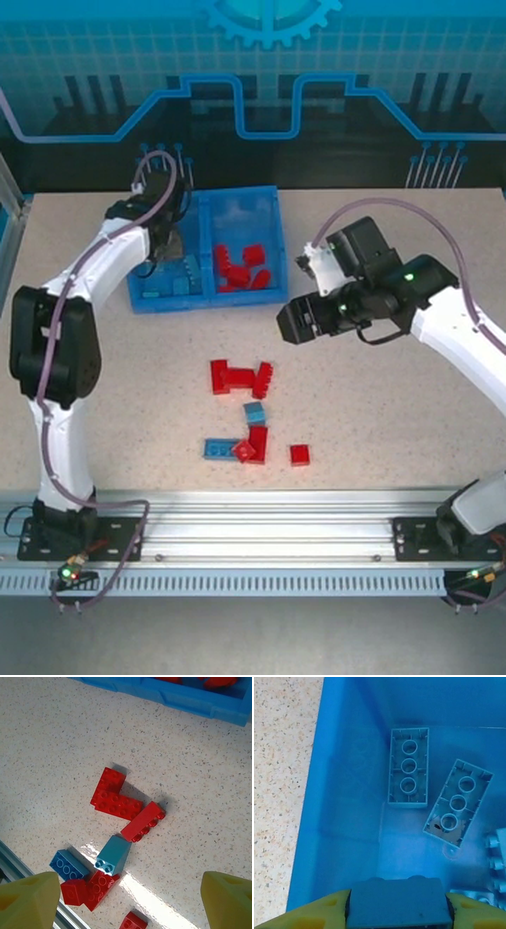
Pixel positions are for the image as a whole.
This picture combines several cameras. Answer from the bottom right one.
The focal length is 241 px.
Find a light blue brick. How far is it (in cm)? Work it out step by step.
Pixel: (398, 903)
Edge pixels: (346, 921), (452, 920)
Span in pixels = √((452 − 346)² + (921 − 920)²) = 106 px
Real span ≈ 3.1 cm
Distance = focal length × real span / span in pixels = 241 × 3.1 / 106 = 7.0 cm
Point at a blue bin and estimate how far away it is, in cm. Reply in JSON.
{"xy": [332, 793], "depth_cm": 11.8}
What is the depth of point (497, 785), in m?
0.200
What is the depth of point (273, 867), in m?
0.228
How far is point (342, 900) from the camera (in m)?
0.081
